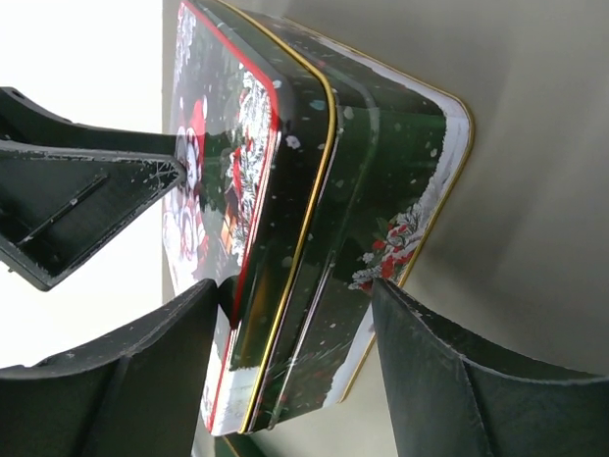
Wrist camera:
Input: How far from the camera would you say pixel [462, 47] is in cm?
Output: 12.3
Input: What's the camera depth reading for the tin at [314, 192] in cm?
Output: 10.0
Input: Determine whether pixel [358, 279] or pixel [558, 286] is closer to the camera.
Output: pixel [558, 286]
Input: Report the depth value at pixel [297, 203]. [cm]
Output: 10.0
